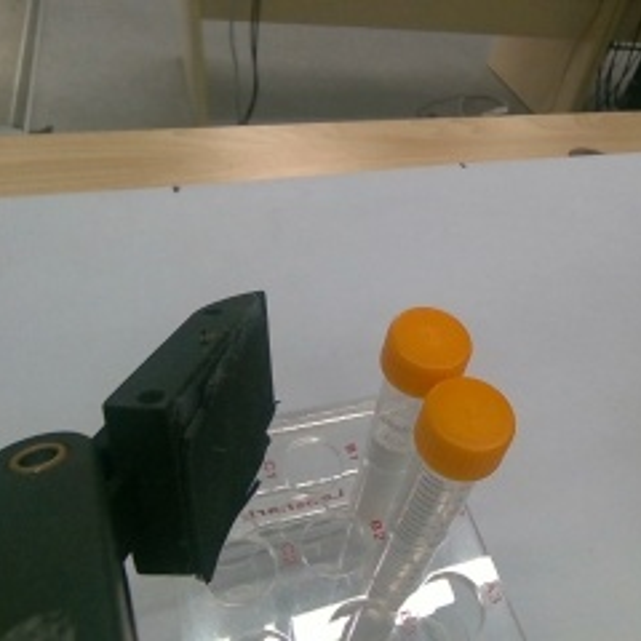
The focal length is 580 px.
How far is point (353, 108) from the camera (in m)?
1.840
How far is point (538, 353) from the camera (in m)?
0.308
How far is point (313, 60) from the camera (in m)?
2.032
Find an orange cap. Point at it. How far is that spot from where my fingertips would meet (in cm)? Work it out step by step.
Where the fingertips would meet: pixel (464, 353), depth ≈ 11.2 cm
Orange cap: pixel (463, 425), depth ≈ 12.2 cm
Ahead = object depth - fingertip depth = 12.2 - 11.2 = 1.0 cm
Right of the fingertips ≈ 0.1 cm
Down from the fingertips ≈ 1.6 cm
Total distance = √(ahead² + right² + down²) = √(1.0² + 0.1² + 1.6²) = 1.9 cm
